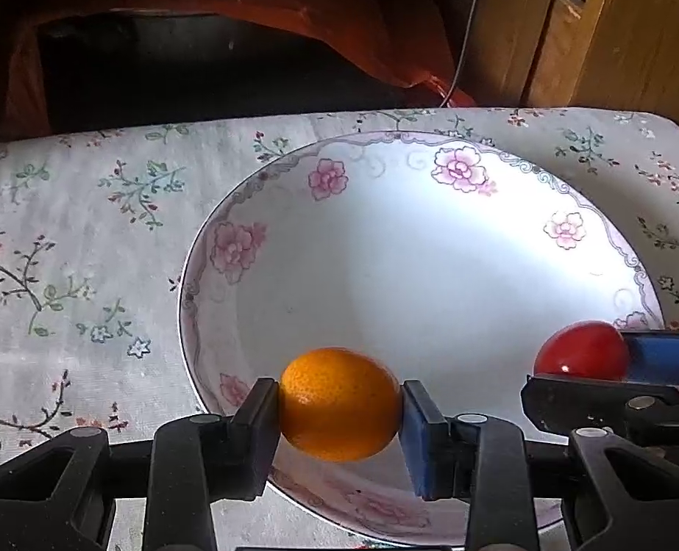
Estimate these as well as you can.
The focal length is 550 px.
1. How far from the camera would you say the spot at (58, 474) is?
3.2 inches
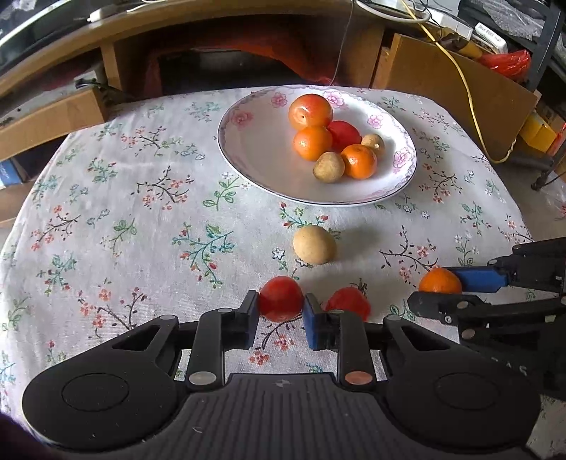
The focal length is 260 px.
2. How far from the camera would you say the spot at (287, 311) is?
5.4 inches
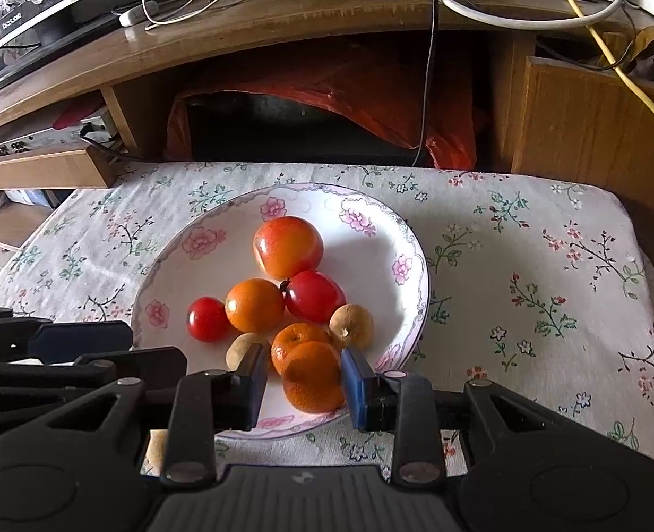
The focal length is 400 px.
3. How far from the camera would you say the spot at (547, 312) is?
8.2 inches
